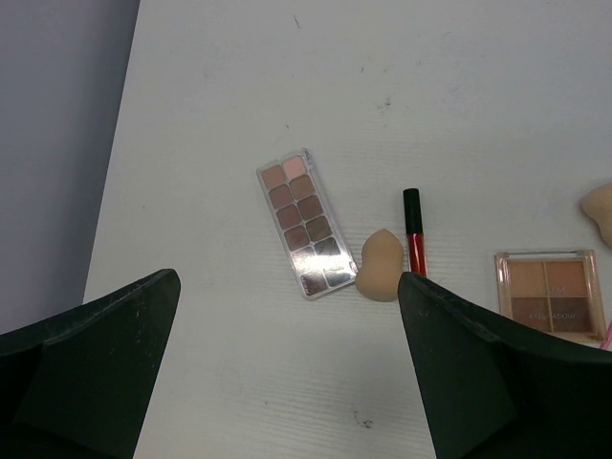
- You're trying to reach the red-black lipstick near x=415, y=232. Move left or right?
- Looks like right.
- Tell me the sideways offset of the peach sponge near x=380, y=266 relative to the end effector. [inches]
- Roughly 2.5 in to the right for the peach sponge near x=380, y=266.
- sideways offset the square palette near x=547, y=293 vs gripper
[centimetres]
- Roughly 18.8 cm to the right.
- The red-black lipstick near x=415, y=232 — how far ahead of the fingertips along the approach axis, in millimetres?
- Around 112 mm forward.
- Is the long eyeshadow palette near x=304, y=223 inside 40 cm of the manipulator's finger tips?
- Yes
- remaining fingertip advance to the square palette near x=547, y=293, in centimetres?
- Estimated 6.1 cm.
